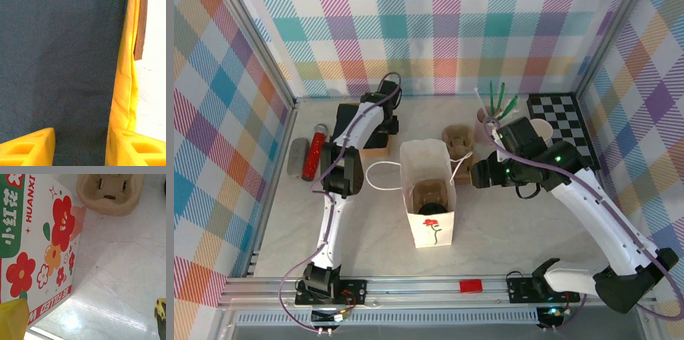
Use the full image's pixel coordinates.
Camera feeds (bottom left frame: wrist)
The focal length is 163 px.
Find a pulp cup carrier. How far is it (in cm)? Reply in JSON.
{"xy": [111, 181], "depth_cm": 30.0}
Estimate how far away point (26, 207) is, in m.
0.172
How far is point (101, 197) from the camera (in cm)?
30.4
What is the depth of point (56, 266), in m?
0.257
